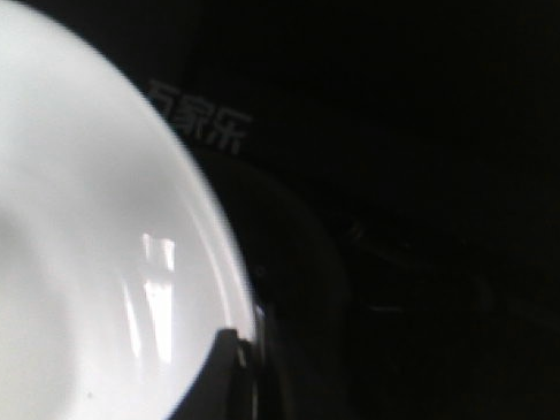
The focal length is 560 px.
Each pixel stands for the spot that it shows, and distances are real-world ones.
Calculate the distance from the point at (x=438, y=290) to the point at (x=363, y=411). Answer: 0.044 metres.
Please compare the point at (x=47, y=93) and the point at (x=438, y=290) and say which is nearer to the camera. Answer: The point at (x=47, y=93).
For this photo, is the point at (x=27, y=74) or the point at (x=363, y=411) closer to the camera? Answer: The point at (x=27, y=74).
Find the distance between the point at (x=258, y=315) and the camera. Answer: 0.103 metres.
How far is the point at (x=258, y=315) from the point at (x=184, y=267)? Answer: 0.037 metres.
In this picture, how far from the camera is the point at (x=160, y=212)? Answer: 0.137 metres.
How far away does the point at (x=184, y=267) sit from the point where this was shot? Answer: 0.135 metres.
